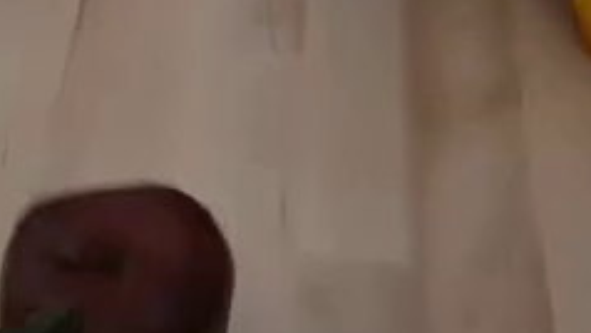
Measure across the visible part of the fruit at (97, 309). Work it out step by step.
True size ≈ 5.5 cm
Edge pixels: (1, 309), (229, 309)
Size in the image = 229 - 1 = 228 px
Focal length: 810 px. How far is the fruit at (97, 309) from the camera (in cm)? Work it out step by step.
Depth = focal length × true size / size in the image = 810 × 5.5 / 228 = 19.5 cm
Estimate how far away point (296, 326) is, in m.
0.270
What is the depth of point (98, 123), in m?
0.298
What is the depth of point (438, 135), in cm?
31.9
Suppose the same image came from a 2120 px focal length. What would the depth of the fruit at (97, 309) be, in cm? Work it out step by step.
Depth = focal length × true size / size in the image = 2120 × 5.5 / 228 = 51.1 cm
